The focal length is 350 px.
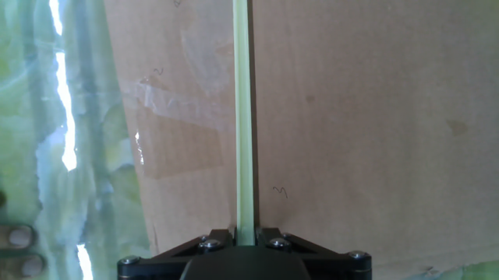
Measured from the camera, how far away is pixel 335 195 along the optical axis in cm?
26.3

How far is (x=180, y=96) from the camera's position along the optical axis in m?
0.258

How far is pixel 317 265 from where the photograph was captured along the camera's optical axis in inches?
4.96

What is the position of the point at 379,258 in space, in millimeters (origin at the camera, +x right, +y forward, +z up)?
(96, 267, -92)

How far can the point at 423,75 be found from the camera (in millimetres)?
259

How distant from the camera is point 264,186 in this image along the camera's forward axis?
262 mm

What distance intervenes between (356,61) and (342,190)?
96mm

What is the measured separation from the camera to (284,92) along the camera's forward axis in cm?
25.8

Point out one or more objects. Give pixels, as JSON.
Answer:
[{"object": "handle", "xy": [243, 117]}]

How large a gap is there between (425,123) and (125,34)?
0.751 feet

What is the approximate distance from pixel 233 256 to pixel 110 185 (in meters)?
0.175

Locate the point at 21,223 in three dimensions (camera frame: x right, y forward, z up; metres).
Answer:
(-0.174, 0.267, -0.066)

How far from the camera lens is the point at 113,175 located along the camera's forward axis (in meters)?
0.264

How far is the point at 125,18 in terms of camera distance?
25.6 centimetres
